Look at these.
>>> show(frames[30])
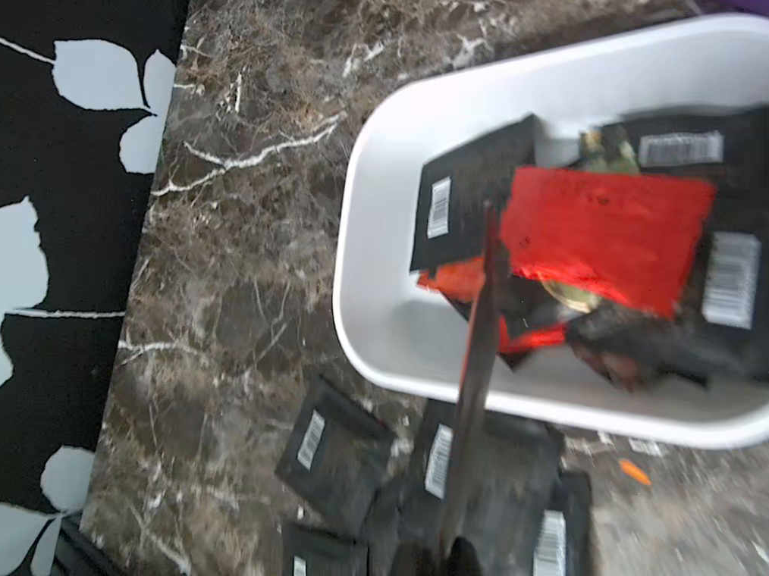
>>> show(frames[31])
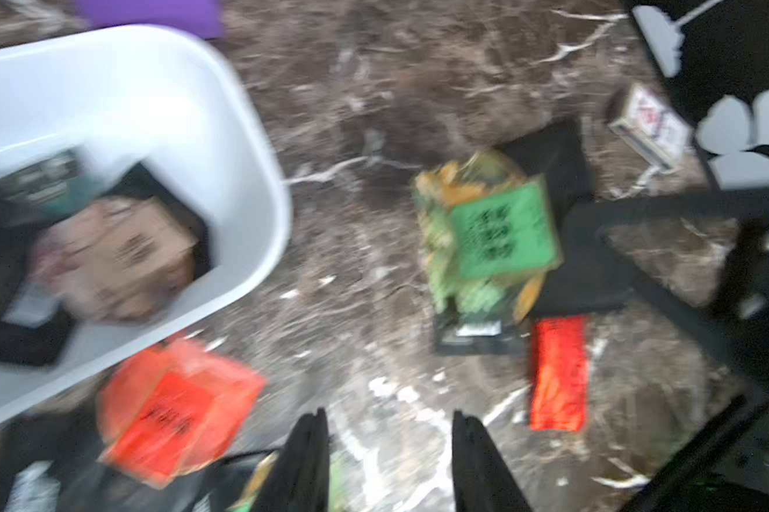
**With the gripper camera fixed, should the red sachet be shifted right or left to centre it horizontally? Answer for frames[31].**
right

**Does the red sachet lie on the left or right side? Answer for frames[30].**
right

